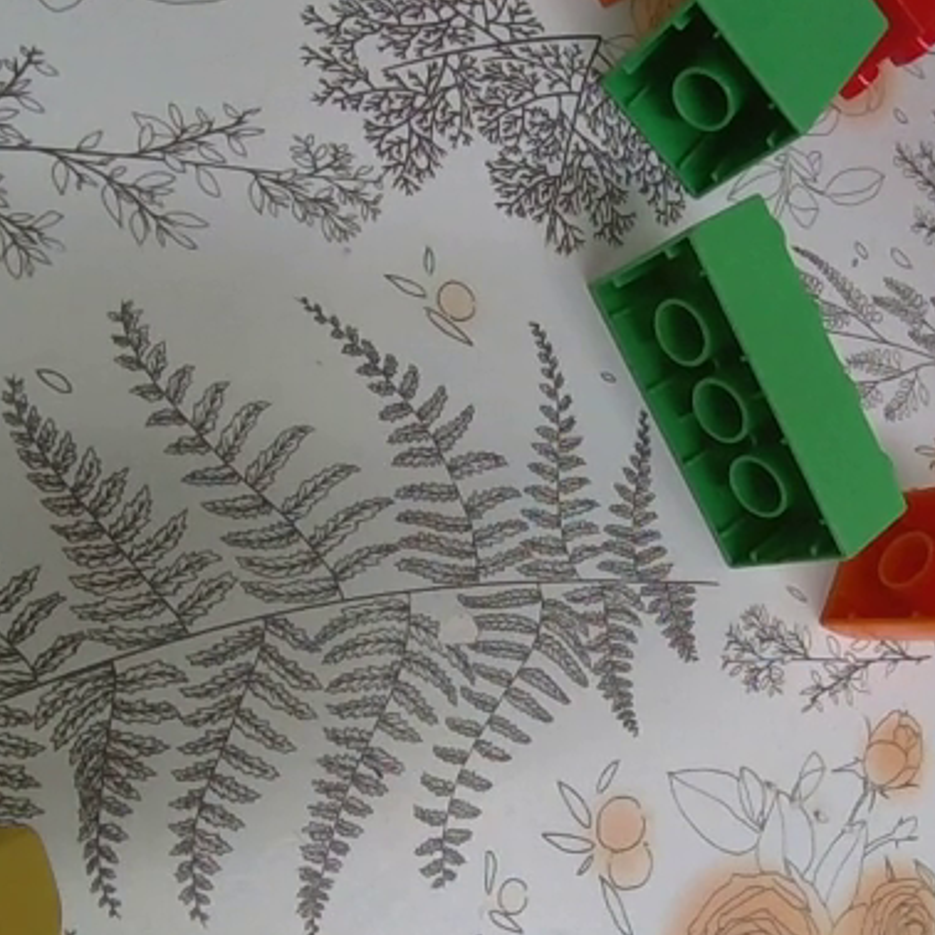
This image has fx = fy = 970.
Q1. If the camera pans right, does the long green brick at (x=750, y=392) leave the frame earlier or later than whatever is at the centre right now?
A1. Later

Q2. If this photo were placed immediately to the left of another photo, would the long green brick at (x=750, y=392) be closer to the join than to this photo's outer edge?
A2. Yes

